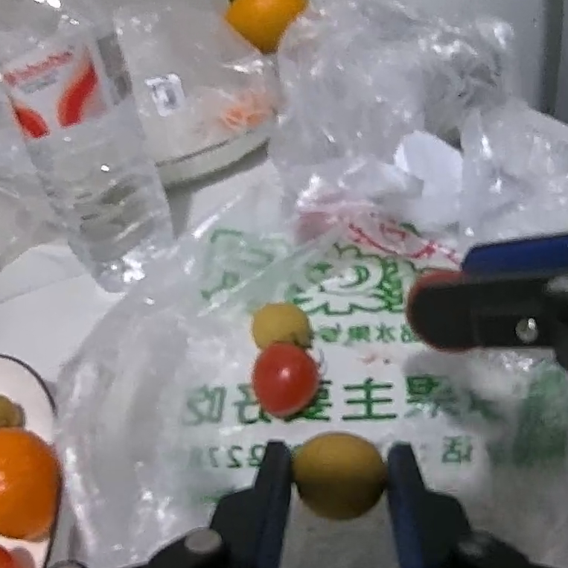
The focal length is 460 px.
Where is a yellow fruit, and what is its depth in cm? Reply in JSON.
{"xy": [340, 474], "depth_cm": 11.1}
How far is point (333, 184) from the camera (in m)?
0.22
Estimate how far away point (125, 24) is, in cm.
25.0
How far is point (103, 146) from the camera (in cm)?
19.7
